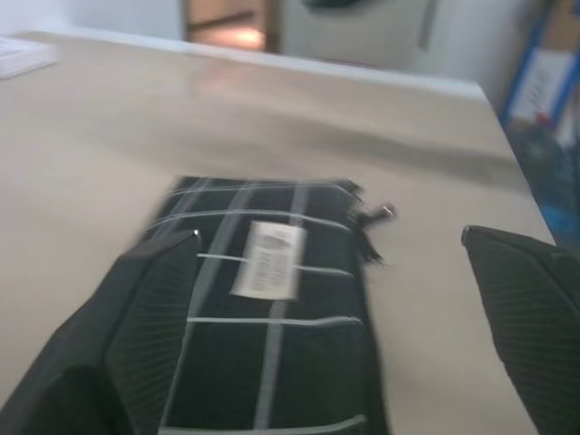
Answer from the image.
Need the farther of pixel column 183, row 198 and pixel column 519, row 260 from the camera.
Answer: Pixel column 183, row 198
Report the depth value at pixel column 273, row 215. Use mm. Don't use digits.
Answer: Two hundred thirty-two millimetres
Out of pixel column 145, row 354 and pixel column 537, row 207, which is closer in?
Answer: Pixel column 145, row 354
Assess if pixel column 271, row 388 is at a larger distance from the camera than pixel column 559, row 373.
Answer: Yes
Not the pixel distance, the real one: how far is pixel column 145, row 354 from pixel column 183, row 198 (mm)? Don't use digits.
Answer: One hundred ninety-two millimetres
